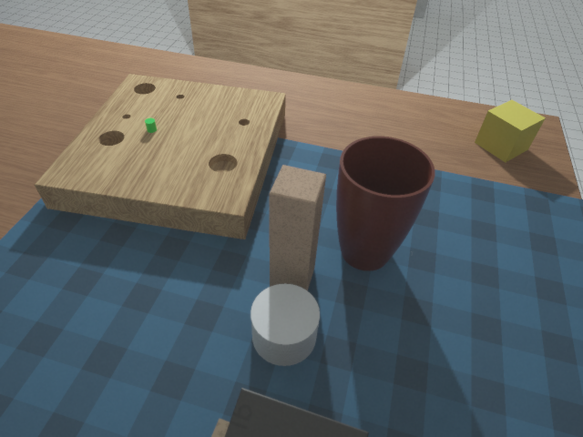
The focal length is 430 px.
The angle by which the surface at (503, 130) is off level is 90 deg.
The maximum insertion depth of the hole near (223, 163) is 0.008 metres.
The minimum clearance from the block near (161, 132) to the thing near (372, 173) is 0.067 metres.
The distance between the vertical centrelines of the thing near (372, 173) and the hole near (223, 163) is 0.131 metres.
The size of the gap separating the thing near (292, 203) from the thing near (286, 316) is 0.012 metres.
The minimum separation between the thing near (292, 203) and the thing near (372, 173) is 0.013 metres.
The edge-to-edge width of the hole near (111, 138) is 0.021 metres.
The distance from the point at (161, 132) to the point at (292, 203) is 0.192 metres.
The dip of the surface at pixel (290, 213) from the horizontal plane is 90 deg.
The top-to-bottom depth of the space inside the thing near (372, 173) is 0.078 metres.
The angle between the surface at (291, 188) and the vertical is 90 deg.
